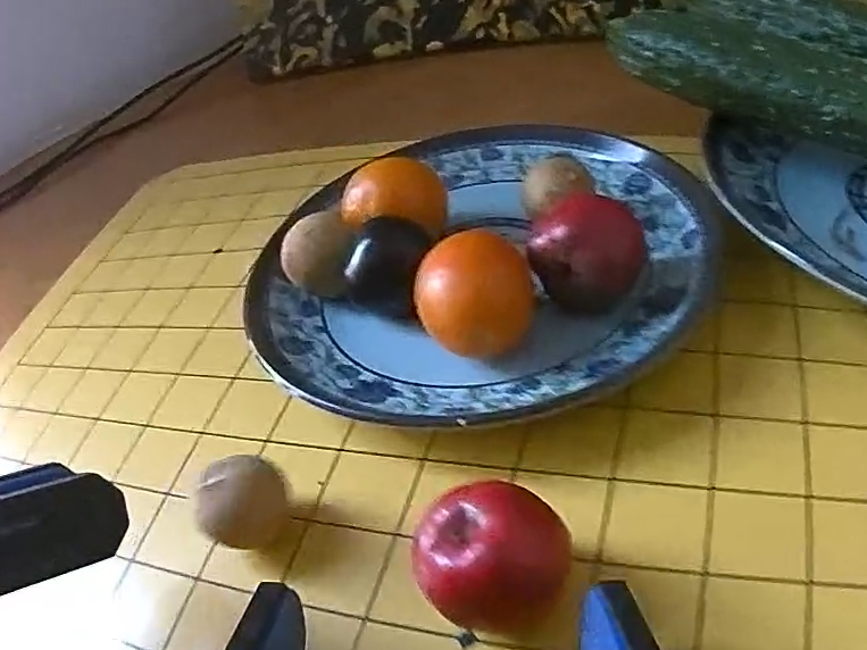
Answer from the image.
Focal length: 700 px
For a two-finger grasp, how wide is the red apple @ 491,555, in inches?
Approx. 1.2 in
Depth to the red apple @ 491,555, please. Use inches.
Approx. 4.8 in
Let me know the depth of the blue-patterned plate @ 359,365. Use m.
Approx. 0.196 m
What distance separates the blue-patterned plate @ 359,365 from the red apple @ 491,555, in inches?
Approx. 3.5 in
